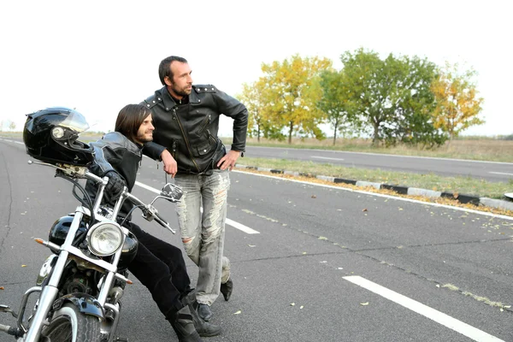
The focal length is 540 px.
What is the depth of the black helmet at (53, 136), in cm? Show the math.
Endpoints: (23, 128), (88, 128)
Physical span ≈ 28.7 cm
Span in the image = 88 − 23 = 65 px
Distance from the camera = focal length × physical span ÷ span in the image = 540 × 28.7 ÷ 65 = 238.4 cm
